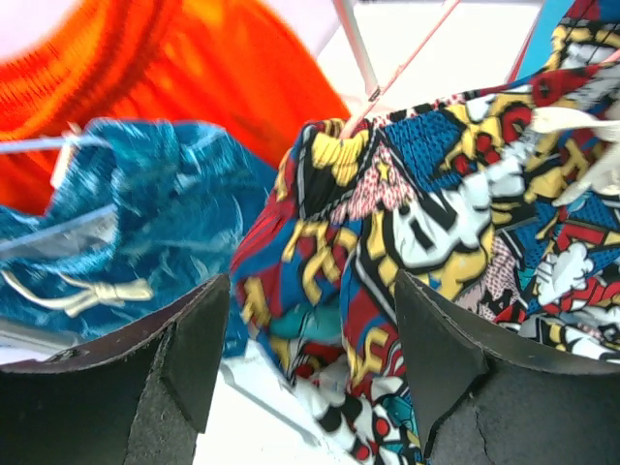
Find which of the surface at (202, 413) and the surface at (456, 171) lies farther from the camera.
The surface at (456, 171)
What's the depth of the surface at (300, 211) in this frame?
18.4 cm
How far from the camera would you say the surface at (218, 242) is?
37.5 cm
